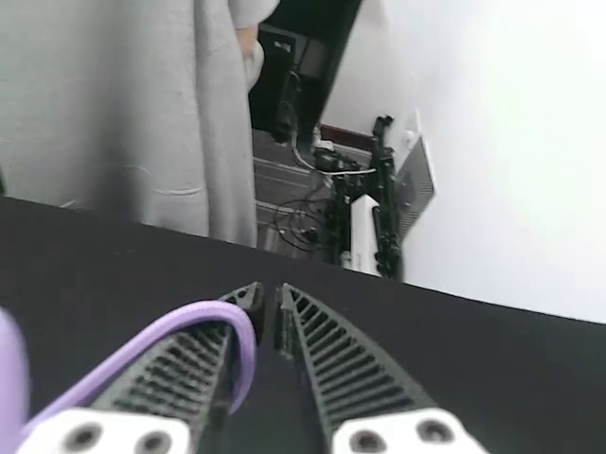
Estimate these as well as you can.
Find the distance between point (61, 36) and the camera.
Its depth is about 516 millimeters.

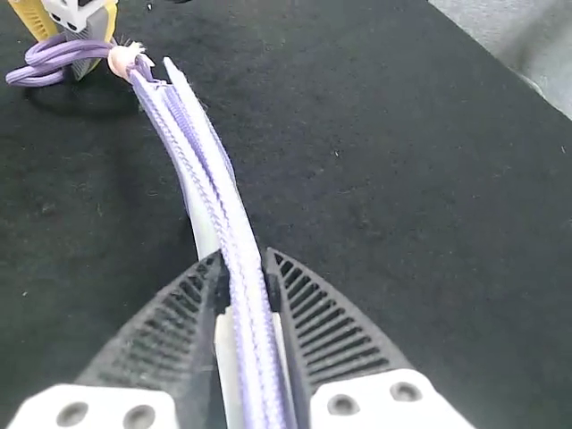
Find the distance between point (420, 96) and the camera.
Its depth is about 378 millimeters.

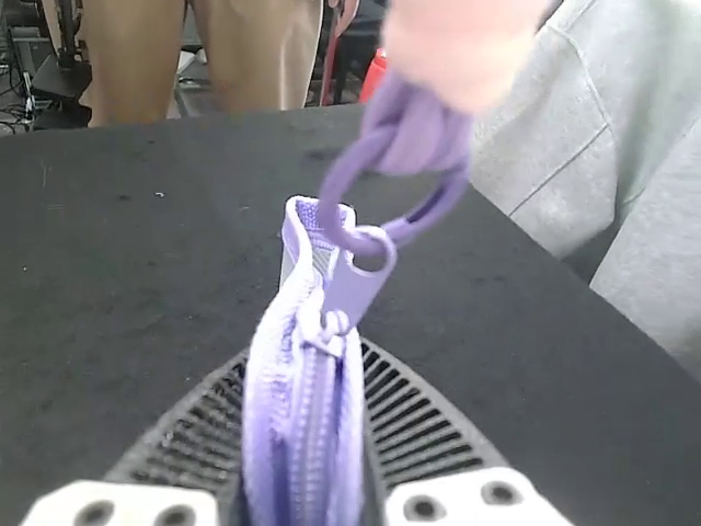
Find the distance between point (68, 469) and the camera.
Its depth is about 285 millimeters.

